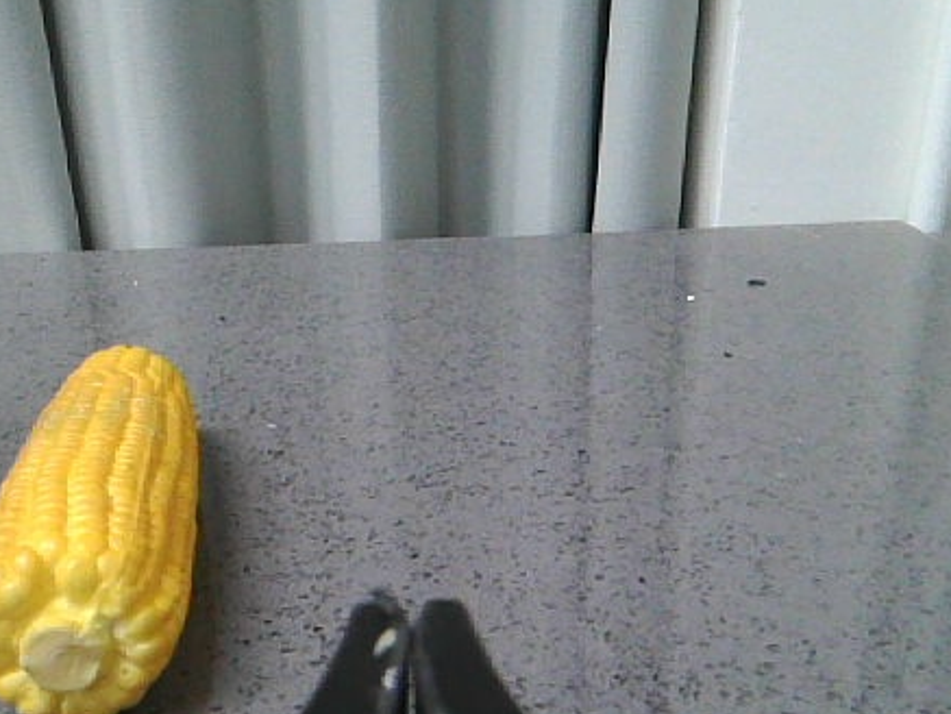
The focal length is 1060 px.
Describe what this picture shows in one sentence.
A yellow ear of corn lies on the left of a speckled grey surface, with pale vertical folds or panels behind it and dark gripper tips at the bottom edge.
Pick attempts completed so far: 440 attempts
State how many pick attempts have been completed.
440 attempts
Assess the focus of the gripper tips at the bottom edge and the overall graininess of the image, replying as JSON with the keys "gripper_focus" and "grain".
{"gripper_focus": "blurry", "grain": "noticeable"}
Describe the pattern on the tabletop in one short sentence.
It is covered in small dark specks with a few white ones.
Quick one: lateral offset from the jaws to the corn seen at [83, 530] in inches? Positive means right.
-2.7
